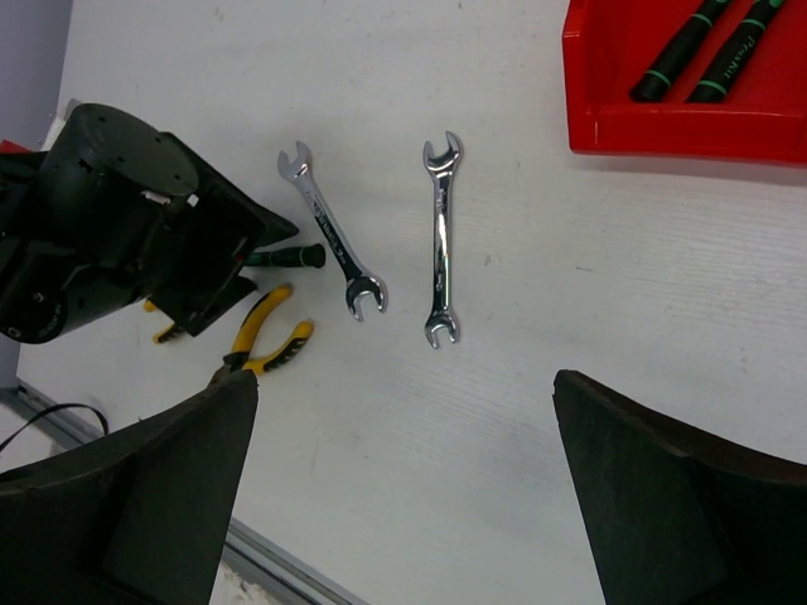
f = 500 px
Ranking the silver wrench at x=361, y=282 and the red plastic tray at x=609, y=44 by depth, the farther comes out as the silver wrench.
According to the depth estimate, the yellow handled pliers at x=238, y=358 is 0.429 metres from the camera.
